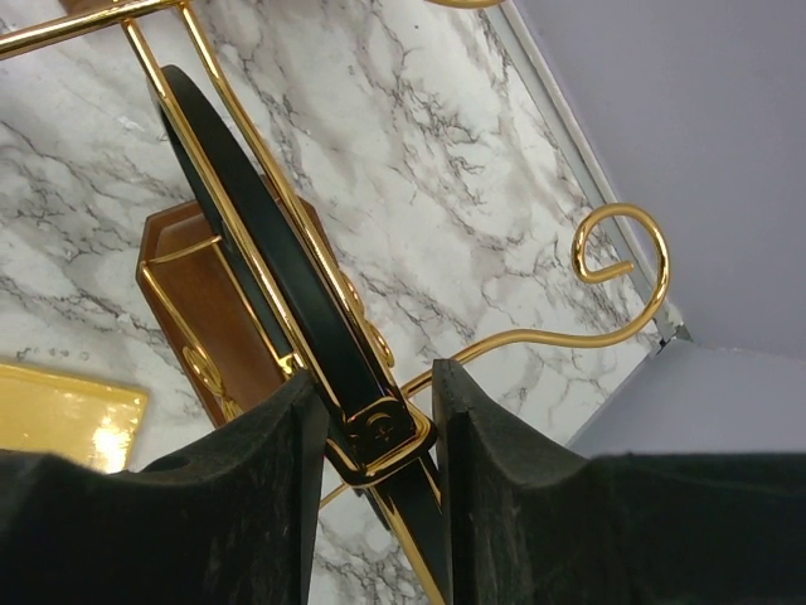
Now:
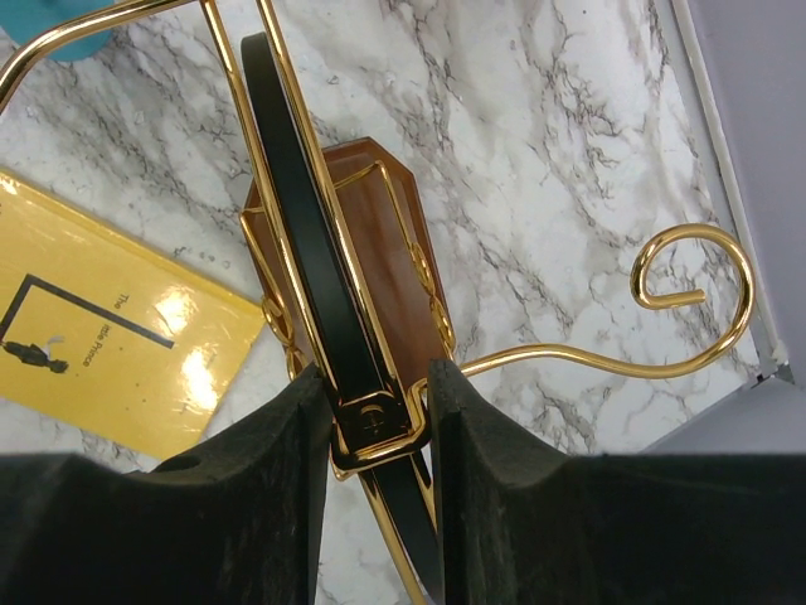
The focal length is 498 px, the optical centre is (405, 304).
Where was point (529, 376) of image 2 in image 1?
hidden
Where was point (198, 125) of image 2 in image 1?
[14, 211]
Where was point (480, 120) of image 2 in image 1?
[333, 150]
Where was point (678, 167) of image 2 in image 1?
[541, 161]
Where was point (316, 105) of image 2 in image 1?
[152, 165]
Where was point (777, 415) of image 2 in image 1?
[684, 375]
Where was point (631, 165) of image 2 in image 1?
[496, 168]
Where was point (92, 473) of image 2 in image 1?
on the gripper
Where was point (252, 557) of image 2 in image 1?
on the gripper
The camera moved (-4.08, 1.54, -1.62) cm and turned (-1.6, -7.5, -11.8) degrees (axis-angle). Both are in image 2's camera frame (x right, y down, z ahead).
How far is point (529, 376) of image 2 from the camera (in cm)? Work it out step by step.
Match in image 1: hidden, so can't triangulate
Depth by eye ≈ 47.5 cm
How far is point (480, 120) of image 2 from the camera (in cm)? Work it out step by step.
Match in image 1: (333, 150)
Lens distortion: small
With the camera's turn undone = (333, 150) rotated by (1.6, 7.5, 11.8) degrees = (432, 131)
Shift in x = 432 - 480 = -48 px
Pixels from centre = 432 - 405 = 27 px
Depth = (focal length * move right - pixels from centre * move ahead) / shift = (498 * (-4.08) - 27 * (-1.62)) / (-48) = (-2031.84 - (-43.74)) / (-48) = -1988.1 / (-48) = 41.4 cm
